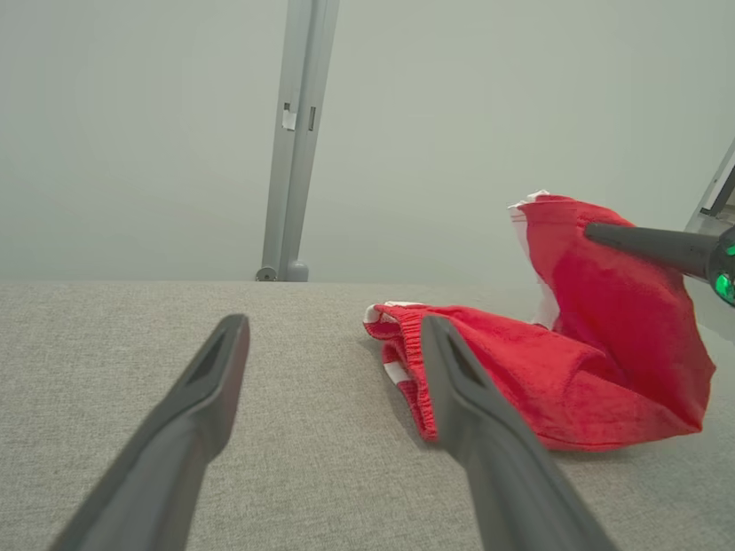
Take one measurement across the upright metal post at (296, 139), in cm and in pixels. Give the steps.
Real span ≈ 6.9 cm
Edge pixels: (273, 137), (316, 142)
Apparent span = √((316 - 273)² + (142 - 137)²) = 43 px
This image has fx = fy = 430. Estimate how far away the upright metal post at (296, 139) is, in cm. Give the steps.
Depth = focal length · real span / apparent span = 430 · 6.9 / 43 = 69.0 cm
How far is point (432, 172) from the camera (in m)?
0.774
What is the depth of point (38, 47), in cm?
52.1
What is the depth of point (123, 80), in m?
0.566
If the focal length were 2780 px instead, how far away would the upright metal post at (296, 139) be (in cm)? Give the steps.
Depth = focal length · real span / apparent span = 2780 · 6.9 / 43 = 446.1 cm
